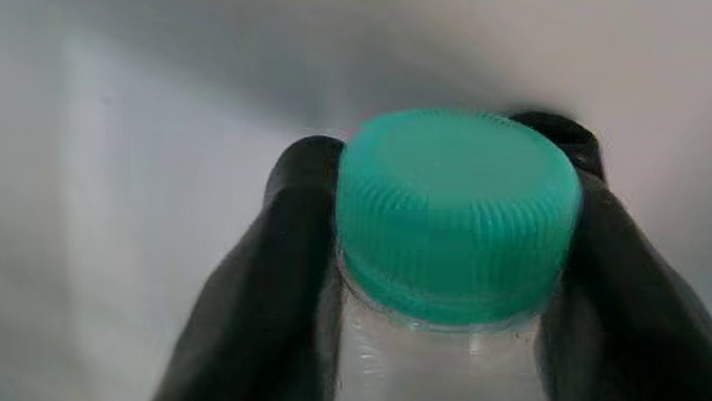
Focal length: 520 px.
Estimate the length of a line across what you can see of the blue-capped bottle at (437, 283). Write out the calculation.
Actual size ≈ 2.8 cm
Endpoints: (345, 280), (553, 289)
Size in pixels = √((553 - 345)² + (289 - 280)²) = 208 px
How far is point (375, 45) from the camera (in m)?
0.089
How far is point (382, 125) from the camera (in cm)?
7.6
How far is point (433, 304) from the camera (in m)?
0.066
